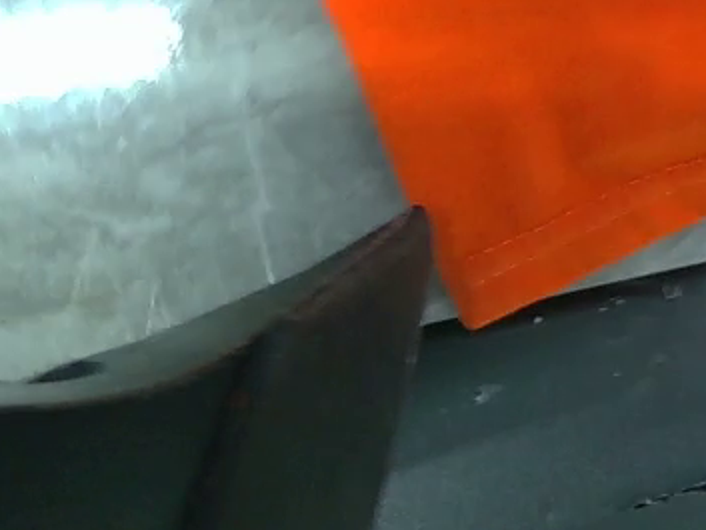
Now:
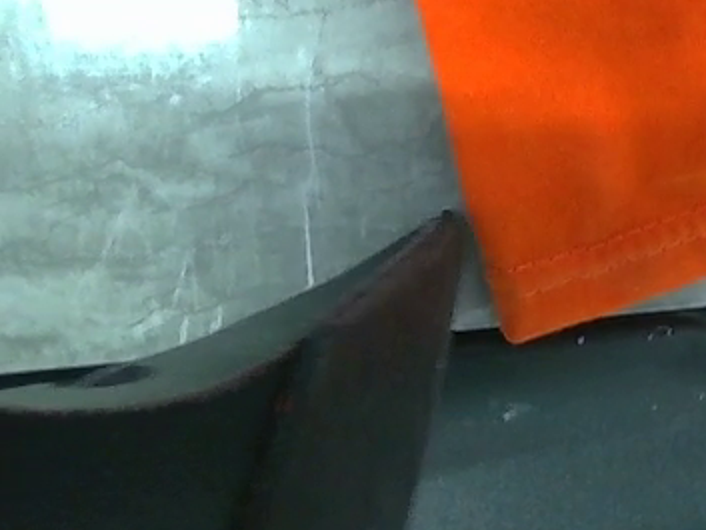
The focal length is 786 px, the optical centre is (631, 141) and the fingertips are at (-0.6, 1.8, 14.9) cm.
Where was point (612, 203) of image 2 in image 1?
[547, 188]
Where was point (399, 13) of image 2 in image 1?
[320, 38]
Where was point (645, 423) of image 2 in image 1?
[609, 389]
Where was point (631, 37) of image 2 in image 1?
[538, 36]
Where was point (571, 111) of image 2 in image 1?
[494, 109]
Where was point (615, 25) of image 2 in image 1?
[522, 26]
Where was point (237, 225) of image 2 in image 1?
[197, 252]
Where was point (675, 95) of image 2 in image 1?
[587, 84]
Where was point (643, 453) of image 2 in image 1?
[612, 418]
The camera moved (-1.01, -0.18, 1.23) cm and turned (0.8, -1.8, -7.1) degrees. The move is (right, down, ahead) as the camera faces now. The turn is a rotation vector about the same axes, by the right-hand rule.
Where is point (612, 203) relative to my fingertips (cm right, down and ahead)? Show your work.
Same point in image 1: (547, 188)
Lens distortion: small
With the camera's turn undone = (547, 188) rotated by (-0.8, 1.8, 7.1) degrees = (566, 190)
Parallax in x = 566 - 612 = -46 px
Pixels from centre = 566 - 631 = -65 px
Depth = (focal length · move right - pixels from centre · move ahead) / parallax = (786 · (-1.01) - (-65) · 1.23) / (-46) = (-793.86 - (-79.95)) / (-46) = -713.91 / (-46) = 15.5 cm
Right of the camera = (x - centre x) · depth / focal length = (612 - 631) · 15.5 / 786 = -0.4 cm
Down from the camera = (y - centre y) · depth / focal length = (203 - 141) · 15.5 / 786 = 1.2 cm
Offset = (right, down, depth) - fingertips = (-0.4, 1.2, 15.5) - (-0.6, 1.8, 14.9) = (0.2, -0.6, 0.6) cm
If I closed now, would that point be between the fingertips? maybe
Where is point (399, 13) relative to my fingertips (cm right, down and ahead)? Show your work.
Same point in image 1: (320, 38)
Lens distortion: small
With the camera's turn undone = (320, 38) rotated by (-0.8, 1.8, 7.1) degrees = (363, 15)
Parallax in x = 363 - 399 = -36 px
Pixels from centre = 363 - 631 = -268 px
Depth = (focal length · move right - pixels from centre · move ahead) / parallax = (786 · (-1.01) - (-268) · 1.23) / (-36) = (-793.86 - (-329.64)) / (-36) = -464.22 / (-36) = 12.9 cm
Right of the camera = (x - centre x) · depth / focal length = (399 - 631) · 12.9 / 786 = -3.8 cm
Down from the camera = (y - centre y) · depth / focal length = (13 - 141) · 12.9 / 786 = -2.1 cm
Offset = (right, down, depth) - fingertips = (-3.8, -2.1, 12.9) - (-0.6, 1.8, 14.9) = (-3.2, -3.9, -2.0) cm
If I closed now, would that point be between the fingertips? no
